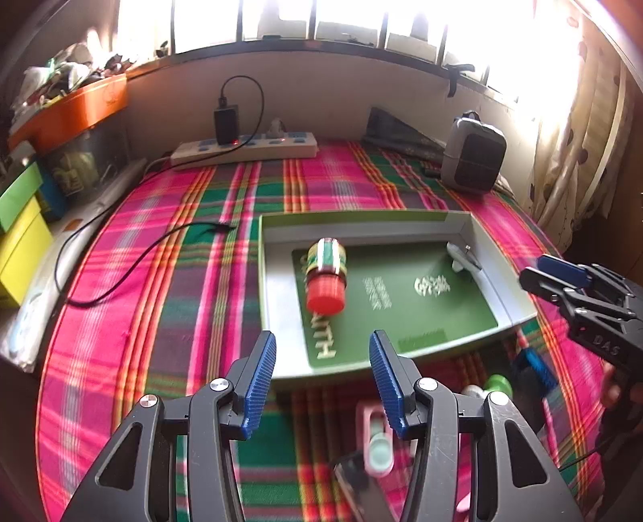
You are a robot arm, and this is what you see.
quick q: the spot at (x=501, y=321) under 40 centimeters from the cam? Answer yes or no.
yes
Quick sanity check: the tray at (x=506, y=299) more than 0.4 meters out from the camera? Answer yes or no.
no
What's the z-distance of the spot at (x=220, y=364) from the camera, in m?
0.158 meters
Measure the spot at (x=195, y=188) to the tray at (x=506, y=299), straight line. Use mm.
417 millimeters
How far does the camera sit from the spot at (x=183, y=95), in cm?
33.8 centimeters
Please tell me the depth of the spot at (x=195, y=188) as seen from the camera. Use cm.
30.8 centimeters
